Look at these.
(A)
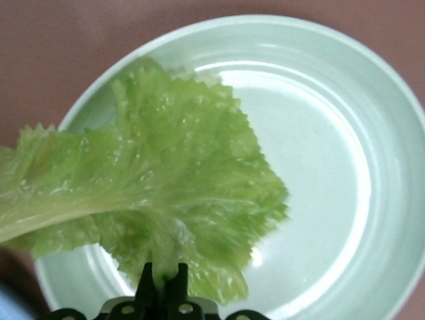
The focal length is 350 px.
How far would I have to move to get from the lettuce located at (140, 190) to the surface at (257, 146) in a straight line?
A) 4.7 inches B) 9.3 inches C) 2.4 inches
C
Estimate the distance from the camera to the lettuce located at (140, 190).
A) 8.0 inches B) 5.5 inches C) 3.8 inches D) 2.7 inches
B
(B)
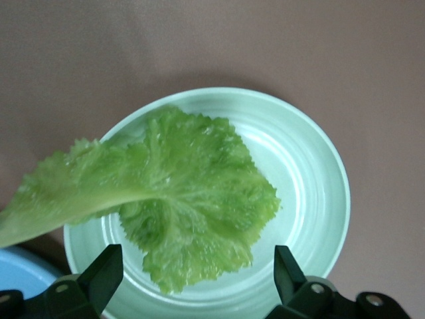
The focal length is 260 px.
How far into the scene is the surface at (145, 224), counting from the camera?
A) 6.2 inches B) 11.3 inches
A
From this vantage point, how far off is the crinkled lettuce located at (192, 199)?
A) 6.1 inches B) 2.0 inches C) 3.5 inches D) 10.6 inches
A
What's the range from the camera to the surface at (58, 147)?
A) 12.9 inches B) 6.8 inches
B
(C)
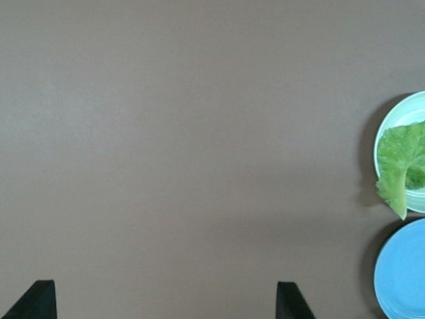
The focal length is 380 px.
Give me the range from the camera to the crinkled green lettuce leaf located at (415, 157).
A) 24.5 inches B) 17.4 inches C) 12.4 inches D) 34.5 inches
A
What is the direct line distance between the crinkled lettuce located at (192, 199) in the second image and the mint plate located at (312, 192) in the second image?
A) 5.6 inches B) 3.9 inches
B
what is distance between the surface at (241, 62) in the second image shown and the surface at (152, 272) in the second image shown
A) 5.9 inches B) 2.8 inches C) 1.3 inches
A
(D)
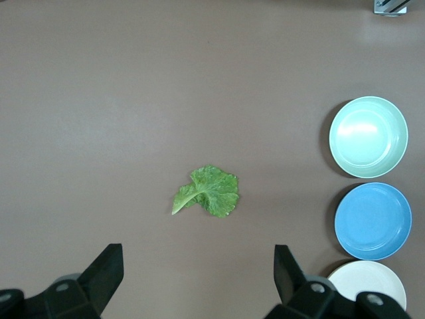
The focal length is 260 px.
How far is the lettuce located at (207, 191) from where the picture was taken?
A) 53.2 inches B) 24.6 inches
B
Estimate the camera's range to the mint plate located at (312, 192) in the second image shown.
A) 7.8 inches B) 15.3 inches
A
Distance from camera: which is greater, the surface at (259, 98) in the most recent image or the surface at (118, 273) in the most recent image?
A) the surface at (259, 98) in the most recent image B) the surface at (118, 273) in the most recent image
A
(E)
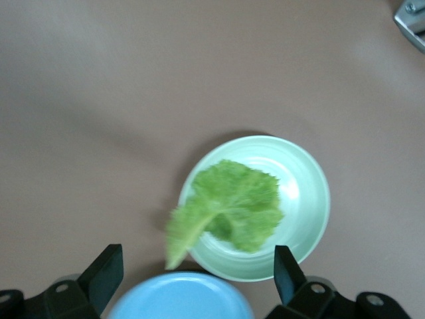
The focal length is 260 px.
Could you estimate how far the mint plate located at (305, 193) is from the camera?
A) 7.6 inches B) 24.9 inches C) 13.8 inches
C
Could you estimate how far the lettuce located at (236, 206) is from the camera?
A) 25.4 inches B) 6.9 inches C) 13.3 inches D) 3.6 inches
C
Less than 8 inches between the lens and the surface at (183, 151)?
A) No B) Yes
A
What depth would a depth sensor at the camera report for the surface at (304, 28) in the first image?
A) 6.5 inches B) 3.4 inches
A
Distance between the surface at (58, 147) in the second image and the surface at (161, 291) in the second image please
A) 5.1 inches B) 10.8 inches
A
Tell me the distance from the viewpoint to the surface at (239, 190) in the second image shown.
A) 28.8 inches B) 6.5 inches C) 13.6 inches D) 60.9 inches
B
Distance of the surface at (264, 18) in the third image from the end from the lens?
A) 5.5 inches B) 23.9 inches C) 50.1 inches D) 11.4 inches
B
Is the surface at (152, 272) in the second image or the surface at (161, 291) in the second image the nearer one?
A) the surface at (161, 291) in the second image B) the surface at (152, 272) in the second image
B
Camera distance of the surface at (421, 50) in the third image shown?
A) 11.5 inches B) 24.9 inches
B
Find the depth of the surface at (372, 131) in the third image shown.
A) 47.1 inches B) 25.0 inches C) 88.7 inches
B
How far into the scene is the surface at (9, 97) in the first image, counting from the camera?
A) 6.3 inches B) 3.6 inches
A
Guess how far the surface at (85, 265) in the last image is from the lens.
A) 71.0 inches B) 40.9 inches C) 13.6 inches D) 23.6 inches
C
